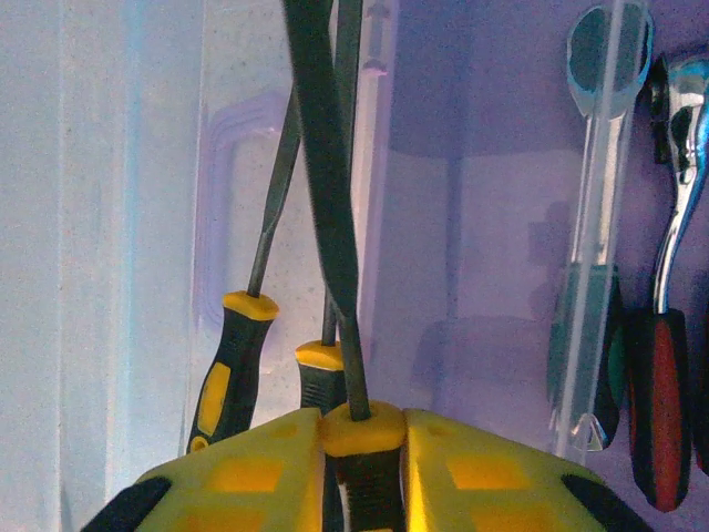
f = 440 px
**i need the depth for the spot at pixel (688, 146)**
Looks like 5.2 in.

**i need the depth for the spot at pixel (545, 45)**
Looks like 6.3 in.

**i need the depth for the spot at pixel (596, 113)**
Looks like 5.7 in.

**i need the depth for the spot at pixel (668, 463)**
Looks like 5.3 in.

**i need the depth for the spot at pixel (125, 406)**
Looks like 11.5 in.

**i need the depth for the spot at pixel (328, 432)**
Looks like 3.5 in.

